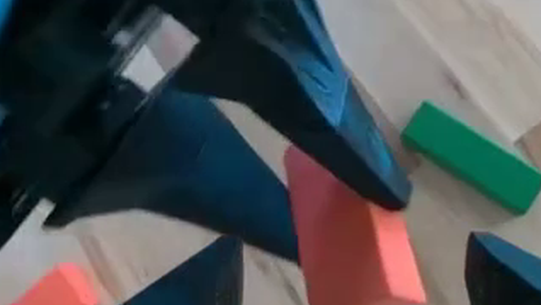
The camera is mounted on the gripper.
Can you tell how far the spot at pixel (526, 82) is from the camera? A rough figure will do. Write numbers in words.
twenty-nine centimetres

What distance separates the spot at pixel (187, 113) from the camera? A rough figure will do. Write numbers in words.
seventeen centimetres

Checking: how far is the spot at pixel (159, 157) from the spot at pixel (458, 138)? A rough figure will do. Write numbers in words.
eighteen centimetres

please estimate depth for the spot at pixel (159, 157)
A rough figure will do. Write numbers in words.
fifteen centimetres

